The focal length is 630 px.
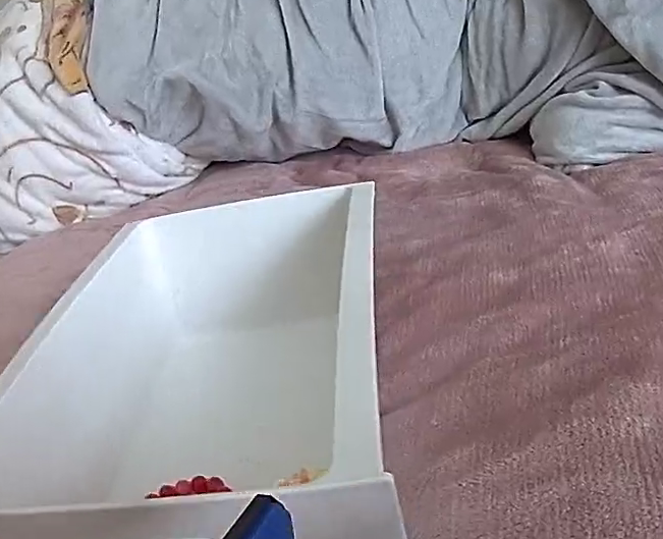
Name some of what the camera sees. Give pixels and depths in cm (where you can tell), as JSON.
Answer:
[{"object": "red bead bracelet", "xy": [189, 490]}, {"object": "white bin", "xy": [345, 342], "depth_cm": 23.5}, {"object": "grey blanket roll", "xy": [406, 16], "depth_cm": 71.2}]

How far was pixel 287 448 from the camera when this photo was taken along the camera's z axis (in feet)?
1.10

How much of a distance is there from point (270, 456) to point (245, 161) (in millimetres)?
598

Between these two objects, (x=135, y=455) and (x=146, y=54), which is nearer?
(x=135, y=455)

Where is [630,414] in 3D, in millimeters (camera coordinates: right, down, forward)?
(137, 67, 261)

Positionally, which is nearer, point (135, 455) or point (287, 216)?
point (135, 455)

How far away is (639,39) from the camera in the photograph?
53.4 cm

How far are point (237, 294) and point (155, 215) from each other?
35.0 centimetres

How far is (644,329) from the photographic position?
1.030 ft

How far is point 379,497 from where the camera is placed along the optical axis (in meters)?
0.17

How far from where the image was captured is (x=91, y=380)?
0.34 meters

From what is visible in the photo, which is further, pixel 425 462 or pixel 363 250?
pixel 363 250

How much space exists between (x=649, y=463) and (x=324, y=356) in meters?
0.23

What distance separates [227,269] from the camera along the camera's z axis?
0.45 m

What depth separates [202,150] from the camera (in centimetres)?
80.7

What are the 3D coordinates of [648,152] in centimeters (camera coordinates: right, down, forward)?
(32.0, -12.9, 58.1)

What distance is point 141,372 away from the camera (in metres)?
0.40

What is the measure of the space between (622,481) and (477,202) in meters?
0.38
